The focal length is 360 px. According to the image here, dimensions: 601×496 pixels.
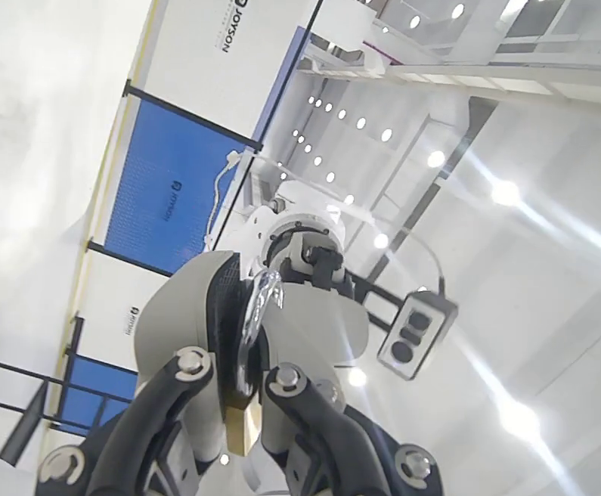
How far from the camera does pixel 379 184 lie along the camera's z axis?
40.359ft

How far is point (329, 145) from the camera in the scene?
1419.0 centimetres

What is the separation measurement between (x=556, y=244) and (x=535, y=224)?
0.679 metres

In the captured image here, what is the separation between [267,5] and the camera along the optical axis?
9.250 feet

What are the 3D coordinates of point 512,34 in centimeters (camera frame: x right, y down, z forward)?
(542.0, -547.6, 1030.9)

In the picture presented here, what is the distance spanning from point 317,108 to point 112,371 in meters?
12.094

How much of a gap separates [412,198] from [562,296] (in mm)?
4747

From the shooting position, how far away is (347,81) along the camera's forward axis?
556.35 inches

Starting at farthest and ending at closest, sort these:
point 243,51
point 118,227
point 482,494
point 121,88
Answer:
1. point 482,494
2. point 118,227
3. point 243,51
4. point 121,88

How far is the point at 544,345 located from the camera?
781.5 centimetres

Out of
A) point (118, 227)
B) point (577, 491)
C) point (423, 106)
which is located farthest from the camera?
point (423, 106)

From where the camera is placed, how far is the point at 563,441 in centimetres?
698.8

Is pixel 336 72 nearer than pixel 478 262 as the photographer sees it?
No

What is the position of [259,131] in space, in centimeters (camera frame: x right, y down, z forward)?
(-36.1, -101.1, 326.4)

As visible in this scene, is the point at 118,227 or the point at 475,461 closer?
the point at 118,227

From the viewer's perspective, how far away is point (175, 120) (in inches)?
123.75

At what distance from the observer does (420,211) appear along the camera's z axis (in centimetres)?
1122.4

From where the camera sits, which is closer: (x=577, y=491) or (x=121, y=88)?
(x=121, y=88)

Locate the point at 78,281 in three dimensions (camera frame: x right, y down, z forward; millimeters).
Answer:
(-2607, 374, 3911)

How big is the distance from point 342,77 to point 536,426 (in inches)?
481.56

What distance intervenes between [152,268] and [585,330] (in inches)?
315.66

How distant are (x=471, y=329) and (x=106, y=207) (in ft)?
28.258

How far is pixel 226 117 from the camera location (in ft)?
10.405
